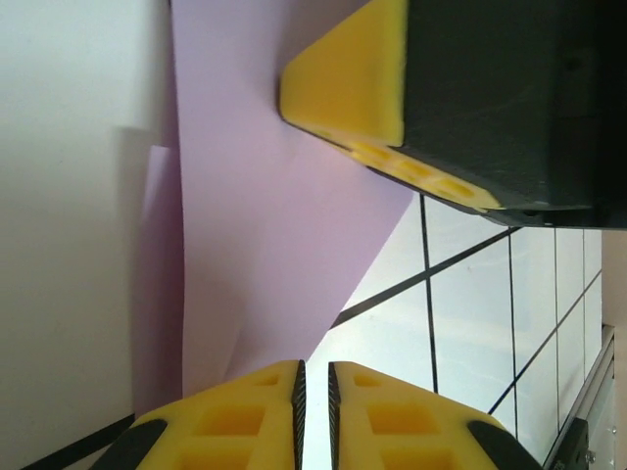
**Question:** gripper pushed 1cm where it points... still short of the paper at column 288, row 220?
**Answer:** yep

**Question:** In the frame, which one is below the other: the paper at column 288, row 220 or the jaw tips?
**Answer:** the jaw tips

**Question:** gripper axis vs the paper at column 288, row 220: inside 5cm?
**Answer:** yep

